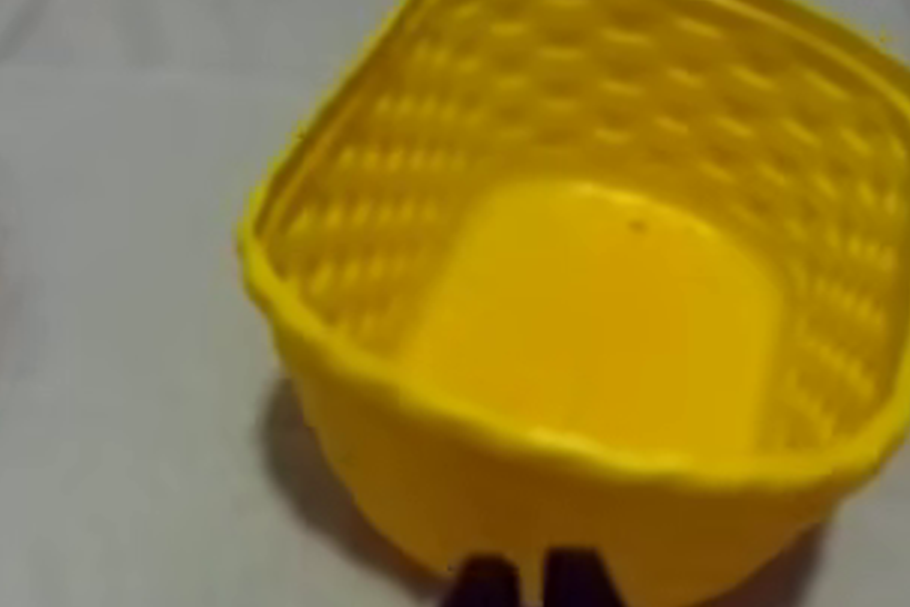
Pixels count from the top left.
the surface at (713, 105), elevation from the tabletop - 50 mm
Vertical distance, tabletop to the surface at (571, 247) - 0 mm
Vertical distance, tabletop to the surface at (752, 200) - 20 mm
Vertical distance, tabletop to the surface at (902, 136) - 81 mm
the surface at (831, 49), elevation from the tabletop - 91 mm
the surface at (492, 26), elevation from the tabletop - 72 mm
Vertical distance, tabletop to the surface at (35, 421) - 0 mm
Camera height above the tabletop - 312 mm
